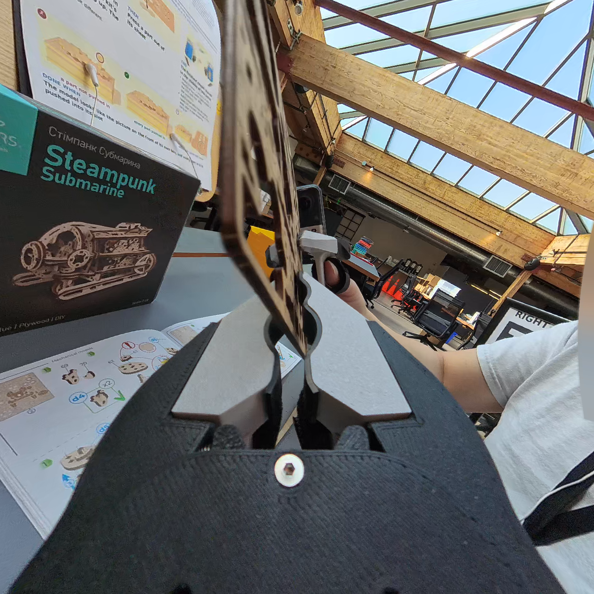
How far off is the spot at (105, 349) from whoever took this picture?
0.22 m.
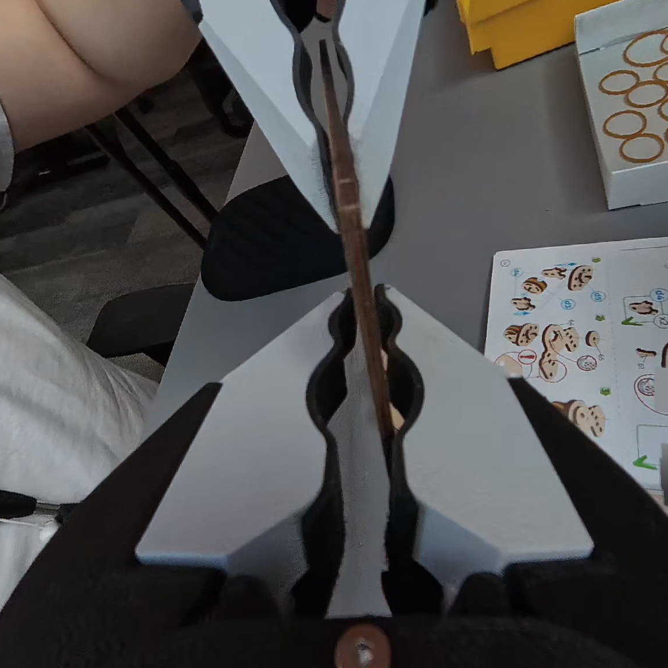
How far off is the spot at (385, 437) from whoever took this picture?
0.11 m.
